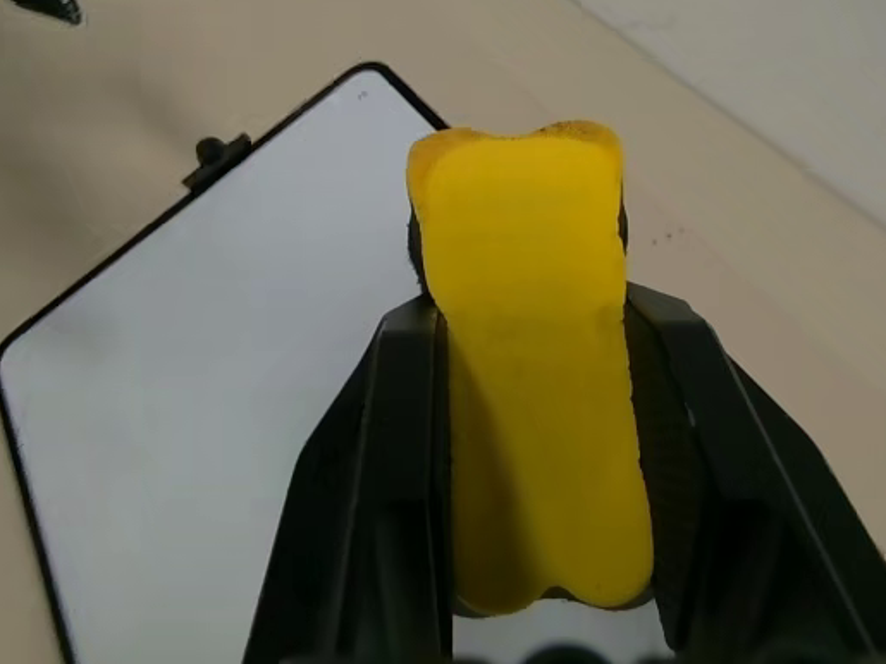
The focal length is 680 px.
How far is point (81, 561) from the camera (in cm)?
21.9
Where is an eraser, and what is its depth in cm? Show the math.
Pixel: (527, 356)
Edge pixels: (512, 137), (549, 593)
Span in the image = sqrt((549 - 512)**2 + (593 - 137)**2) = 457 px
Real span ~ 5.9 cm
Distance = focal length * real span / span in the image = 680 * 5.9 / 457 = 8.8 cm
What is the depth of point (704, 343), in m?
0.079
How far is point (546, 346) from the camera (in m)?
0.086
